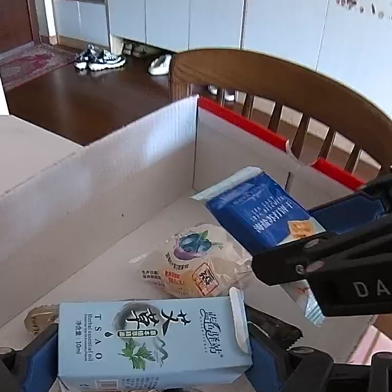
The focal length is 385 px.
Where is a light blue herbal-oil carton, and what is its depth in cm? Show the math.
Location: (153, 344)
Edge pixels: (57, 351), (248, 334)
Size in the image = sqrt((248 - 57)**2 + (351 - 334)**2) = 192 px
True size ~ 6.5 cm
Distance from the camera = focal length * true size / size in the image = 385 * 6.5 / 192 = 13.0 cm
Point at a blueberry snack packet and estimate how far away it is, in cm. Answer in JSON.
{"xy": [192, 262], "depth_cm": 28.1}
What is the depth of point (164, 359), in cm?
12.3
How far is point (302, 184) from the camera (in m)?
0.283
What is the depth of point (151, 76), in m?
2.277
